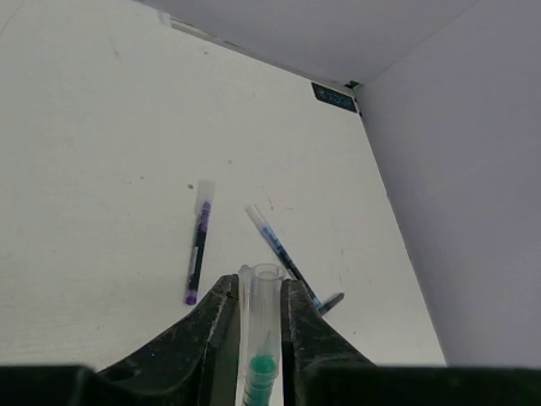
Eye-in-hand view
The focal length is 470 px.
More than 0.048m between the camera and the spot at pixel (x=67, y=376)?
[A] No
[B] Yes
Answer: A
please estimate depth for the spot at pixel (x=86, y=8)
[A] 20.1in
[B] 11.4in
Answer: A
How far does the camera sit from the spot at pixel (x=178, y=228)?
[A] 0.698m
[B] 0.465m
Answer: B
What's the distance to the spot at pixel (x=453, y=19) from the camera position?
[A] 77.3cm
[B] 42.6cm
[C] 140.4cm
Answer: A
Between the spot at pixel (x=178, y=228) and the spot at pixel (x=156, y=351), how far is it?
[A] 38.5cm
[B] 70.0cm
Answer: A
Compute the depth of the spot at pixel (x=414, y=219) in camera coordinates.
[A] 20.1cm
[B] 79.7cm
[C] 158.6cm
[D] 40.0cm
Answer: B
